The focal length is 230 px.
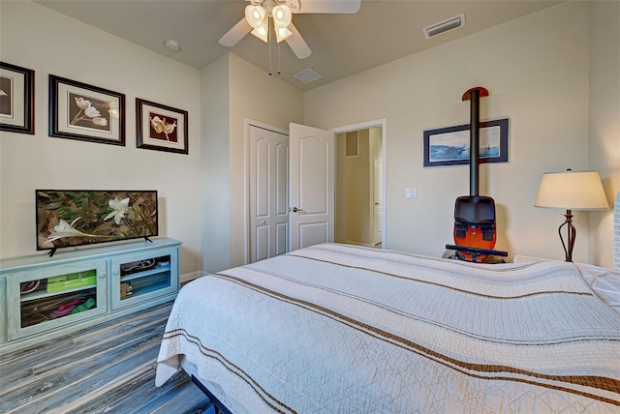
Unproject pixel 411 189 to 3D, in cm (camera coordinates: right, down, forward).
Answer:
(123, -22, 283)

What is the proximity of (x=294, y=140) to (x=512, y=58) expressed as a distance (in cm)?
240

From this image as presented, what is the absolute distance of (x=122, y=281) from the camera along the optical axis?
2225 mm

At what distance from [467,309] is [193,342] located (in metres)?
1.13

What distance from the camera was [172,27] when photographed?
2357 mm

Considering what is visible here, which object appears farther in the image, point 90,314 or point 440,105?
point 440,105

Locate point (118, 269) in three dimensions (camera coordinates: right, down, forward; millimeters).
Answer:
(-1764, 576, 2146)

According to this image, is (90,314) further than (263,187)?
No

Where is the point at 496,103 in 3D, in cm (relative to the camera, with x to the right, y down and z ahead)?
(187, -104, 233)

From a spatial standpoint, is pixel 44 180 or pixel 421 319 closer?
pixel 421 319

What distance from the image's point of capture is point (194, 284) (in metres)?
1.18

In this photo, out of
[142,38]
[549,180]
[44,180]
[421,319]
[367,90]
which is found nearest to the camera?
[421,319]

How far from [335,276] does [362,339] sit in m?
0.50

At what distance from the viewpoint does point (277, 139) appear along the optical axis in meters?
3.40

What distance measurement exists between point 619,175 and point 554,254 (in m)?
0.89

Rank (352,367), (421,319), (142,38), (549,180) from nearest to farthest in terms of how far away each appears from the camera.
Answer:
1. (352,367)
2. (421,319)
3. (549,180)
4. (142,38)

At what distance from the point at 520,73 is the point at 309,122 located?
8.41ft

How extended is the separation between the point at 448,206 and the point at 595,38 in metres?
1.69

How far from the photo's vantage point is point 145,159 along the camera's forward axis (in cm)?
271

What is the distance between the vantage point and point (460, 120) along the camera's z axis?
2.52 meters

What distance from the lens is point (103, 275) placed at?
6.77 feet

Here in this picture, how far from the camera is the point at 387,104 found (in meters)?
2.99

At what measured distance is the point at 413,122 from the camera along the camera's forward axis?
2.80 meters
